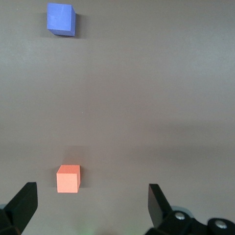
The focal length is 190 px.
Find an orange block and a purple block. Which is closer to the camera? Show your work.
Orange block: at (68, 178), depth ≈ 55.5 cm
Purple block: at (60, 19), depth ≈ 46.4 cm
Comparison: 46.4 < 55.5
Closer to the camera: purple block
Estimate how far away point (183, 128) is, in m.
0.584
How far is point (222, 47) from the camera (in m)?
0.535
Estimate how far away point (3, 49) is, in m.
0.534
